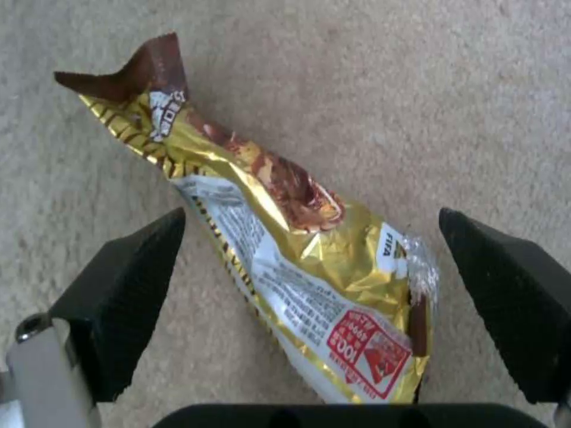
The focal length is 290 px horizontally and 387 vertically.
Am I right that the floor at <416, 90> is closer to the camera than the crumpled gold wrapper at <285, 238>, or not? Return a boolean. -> False
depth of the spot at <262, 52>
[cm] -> 17.8 centimetres
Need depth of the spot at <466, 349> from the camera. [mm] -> 147 millimetres
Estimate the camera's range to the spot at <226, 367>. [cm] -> 15.7 centimetres
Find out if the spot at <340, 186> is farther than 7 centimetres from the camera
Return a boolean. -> True
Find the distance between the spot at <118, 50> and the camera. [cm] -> 18.7 centimetres
